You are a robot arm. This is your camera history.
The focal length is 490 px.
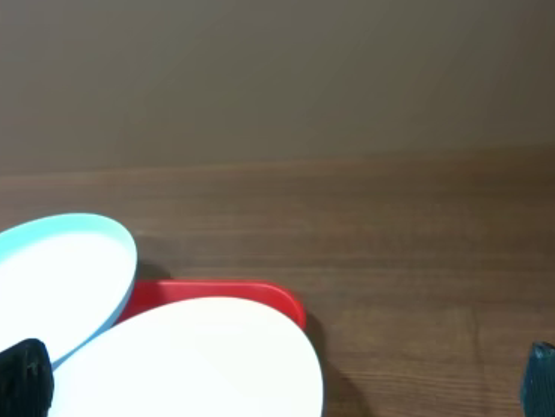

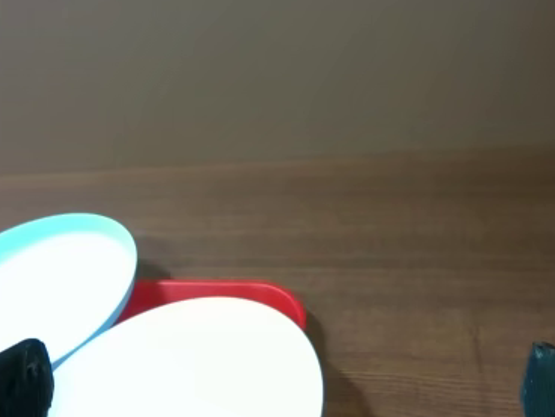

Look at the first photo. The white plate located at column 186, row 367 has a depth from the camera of 12.4 in.
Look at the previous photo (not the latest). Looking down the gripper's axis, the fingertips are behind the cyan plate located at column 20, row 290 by 10.5 in.
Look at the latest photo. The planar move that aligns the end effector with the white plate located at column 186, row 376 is 2.6 in to the left and 6.7 in down.
